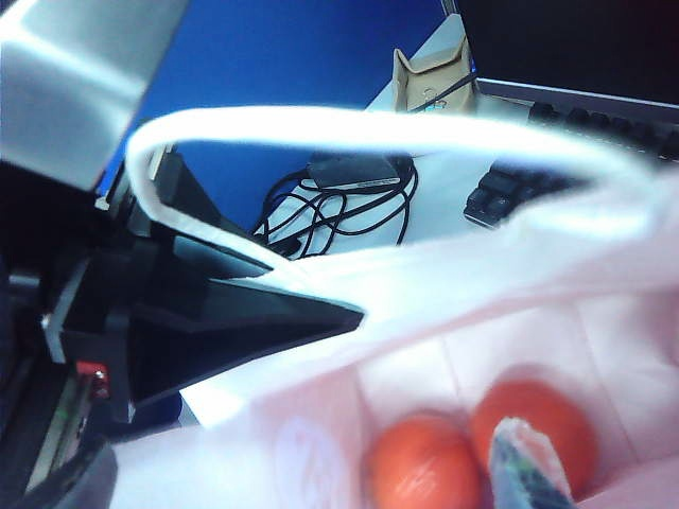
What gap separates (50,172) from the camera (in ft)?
0.29

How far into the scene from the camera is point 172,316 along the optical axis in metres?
0.14

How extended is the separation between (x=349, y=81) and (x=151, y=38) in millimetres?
571

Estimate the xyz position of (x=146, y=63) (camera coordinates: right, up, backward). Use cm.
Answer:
(-3.5, 3.3, -8.5)

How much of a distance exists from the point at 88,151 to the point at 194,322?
0.07m

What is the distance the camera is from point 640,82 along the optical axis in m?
0.30

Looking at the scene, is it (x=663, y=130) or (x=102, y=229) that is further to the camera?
(x=663, y=130)

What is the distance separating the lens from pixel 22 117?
80mm

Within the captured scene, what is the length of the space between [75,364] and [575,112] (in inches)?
18.35

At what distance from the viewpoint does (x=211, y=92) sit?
511 mm

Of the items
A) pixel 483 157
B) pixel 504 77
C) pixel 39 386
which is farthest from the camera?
pixel 483 157

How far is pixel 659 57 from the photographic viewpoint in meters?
0.28

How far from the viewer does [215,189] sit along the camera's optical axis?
1.879ft

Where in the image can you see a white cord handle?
(372, 132)

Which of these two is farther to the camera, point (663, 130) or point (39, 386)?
point (663, 130)

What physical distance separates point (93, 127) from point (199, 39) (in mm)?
450

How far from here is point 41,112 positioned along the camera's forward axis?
0.262 feet

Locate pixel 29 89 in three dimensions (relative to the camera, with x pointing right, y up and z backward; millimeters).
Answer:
(-50, 26, -77)
